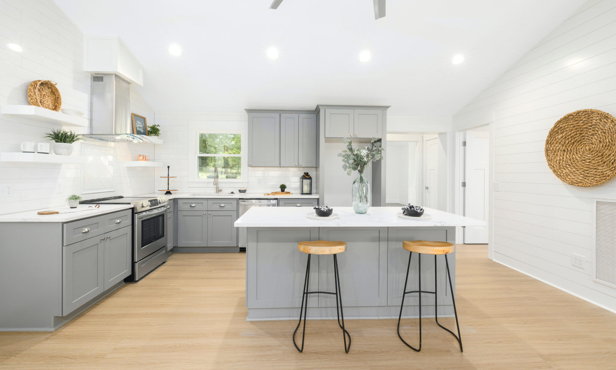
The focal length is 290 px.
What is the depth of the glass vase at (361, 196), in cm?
276.2
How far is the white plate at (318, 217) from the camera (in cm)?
248.4
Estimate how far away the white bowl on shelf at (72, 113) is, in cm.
303.1
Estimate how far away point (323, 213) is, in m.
2.455
